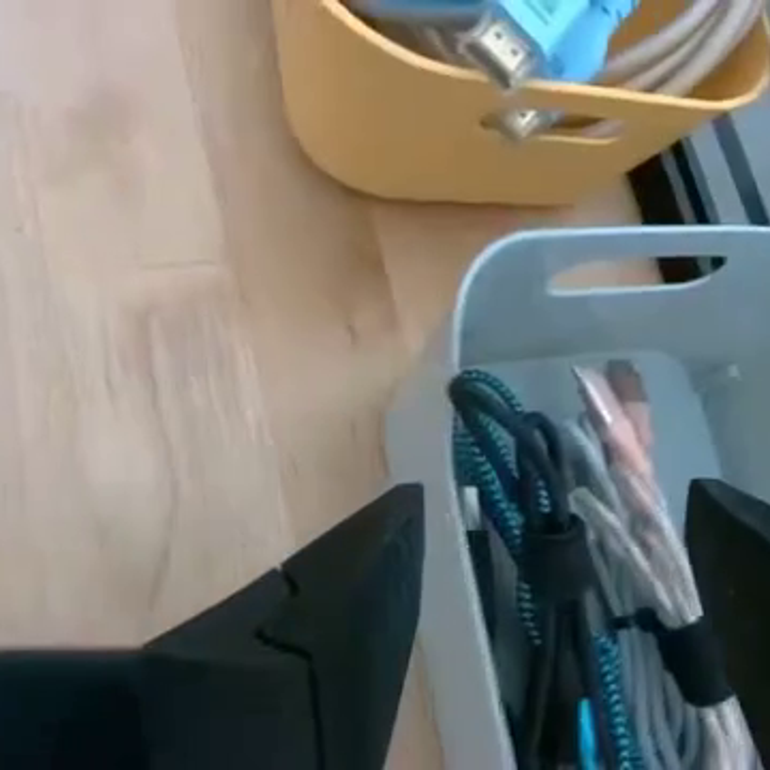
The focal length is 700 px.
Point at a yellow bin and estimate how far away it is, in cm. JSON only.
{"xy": [386, 108], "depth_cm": 17.7}
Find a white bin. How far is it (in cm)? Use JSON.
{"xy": [766, 345], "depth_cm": 22.6}
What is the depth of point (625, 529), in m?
0.195
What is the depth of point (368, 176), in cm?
21.2
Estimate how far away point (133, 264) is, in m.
0.193
